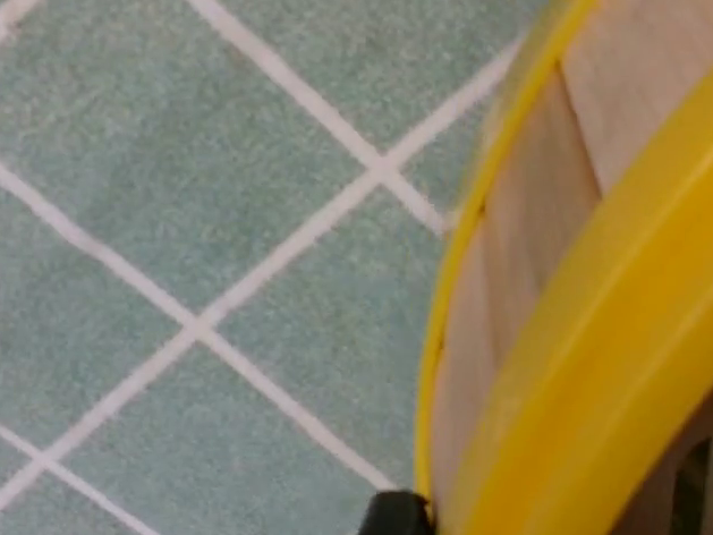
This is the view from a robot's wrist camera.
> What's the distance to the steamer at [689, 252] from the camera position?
~62 millimeters
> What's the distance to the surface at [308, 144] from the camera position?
~142 millimeters
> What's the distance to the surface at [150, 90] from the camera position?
~140 millimeters
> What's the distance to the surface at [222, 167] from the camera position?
~145 millimeters
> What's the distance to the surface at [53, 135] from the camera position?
~146 millimeters
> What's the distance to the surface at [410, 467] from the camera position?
~170 millimeters
